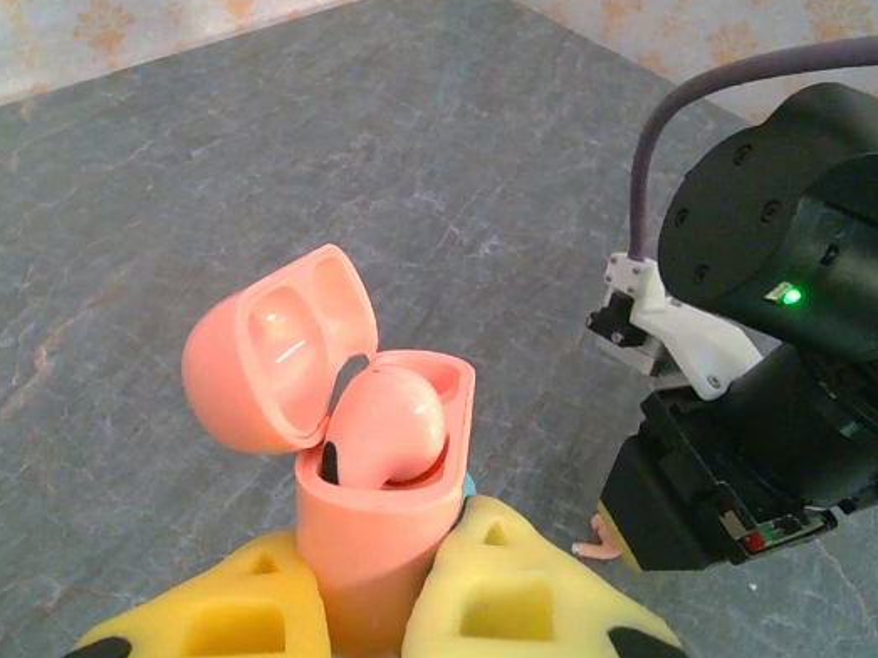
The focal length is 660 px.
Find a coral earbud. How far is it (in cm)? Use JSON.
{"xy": [386, 433], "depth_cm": 8.3}
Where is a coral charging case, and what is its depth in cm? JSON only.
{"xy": [266, 355], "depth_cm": 8.4}
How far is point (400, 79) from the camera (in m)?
0.639
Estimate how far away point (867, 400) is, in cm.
22.0
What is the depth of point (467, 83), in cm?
64.7
